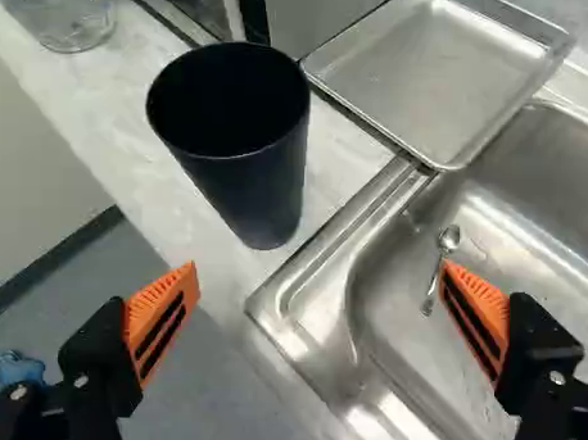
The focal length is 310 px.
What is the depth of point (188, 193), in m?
0.33
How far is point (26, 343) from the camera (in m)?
0.95
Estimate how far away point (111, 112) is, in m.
0.38
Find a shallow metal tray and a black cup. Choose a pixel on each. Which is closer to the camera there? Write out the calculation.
Shallow metal tray: at (446, 60), depth ~ 41.7 cm
Black cup: at (229, 105), depth ~ 21.8 cm
Compare the depths: 21.8 < 41.7
Answer: black cup
